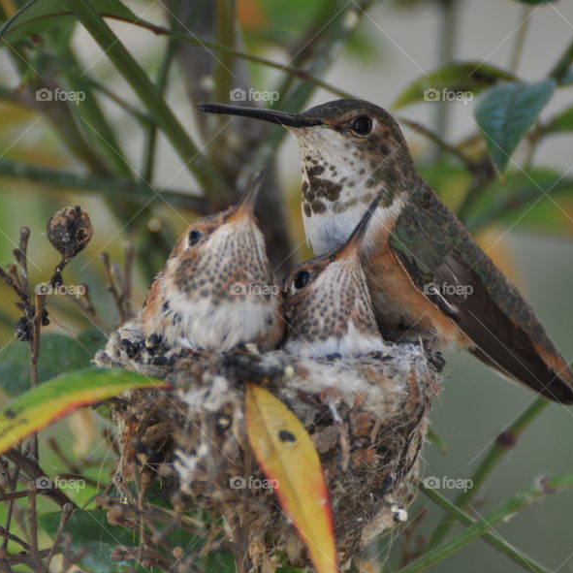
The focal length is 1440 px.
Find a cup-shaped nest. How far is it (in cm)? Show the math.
Location: (323, 401)
Opposite edges: (113, 413), (419, 451)
Span in pixels = √((419 - 113)² + (451 - 413)²) = 308 px
Physical span ≈ 4.4 cm
Depth = focal length · physical span / span in pixels = 1440 · 4.4 / 308 = 20.6 cm
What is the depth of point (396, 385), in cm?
21.3
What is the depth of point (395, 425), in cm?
21.3
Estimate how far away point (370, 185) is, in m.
0.246
